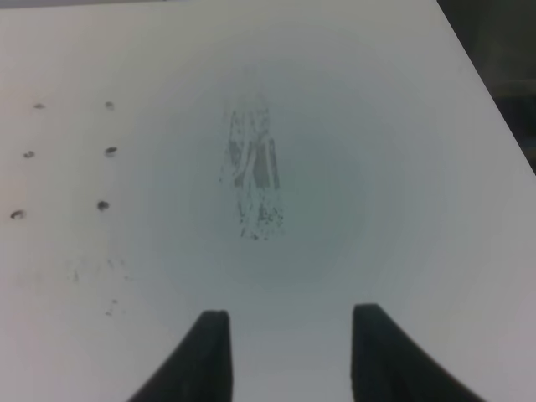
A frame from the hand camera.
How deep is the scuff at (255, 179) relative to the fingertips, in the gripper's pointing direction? 35 centimetres or so.
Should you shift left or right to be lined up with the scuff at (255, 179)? Left, no doubt.
